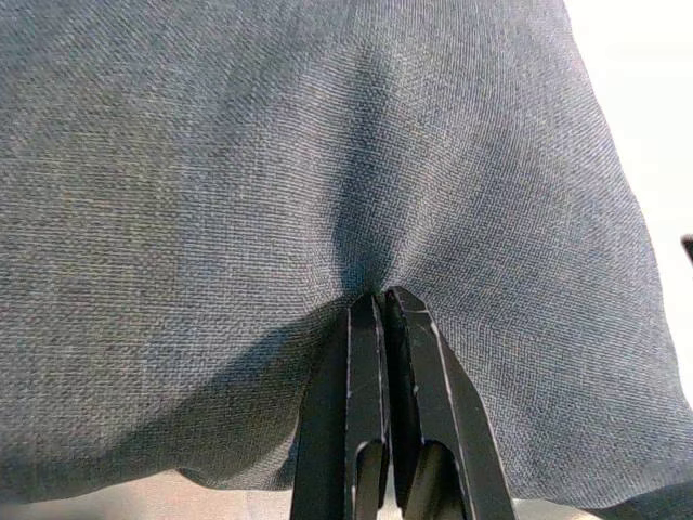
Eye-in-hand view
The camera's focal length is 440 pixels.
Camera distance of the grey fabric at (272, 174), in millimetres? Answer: About 85 mm from the camera.
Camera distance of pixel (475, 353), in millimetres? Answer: About 108 mm from the camera.
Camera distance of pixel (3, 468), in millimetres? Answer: About 73 mm from the camera.
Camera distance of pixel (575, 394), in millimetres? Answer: About 107 mm from the camera.
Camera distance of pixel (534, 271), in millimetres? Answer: About 110 mm from the camera.
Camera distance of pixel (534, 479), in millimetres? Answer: About 105 mm from the camera.
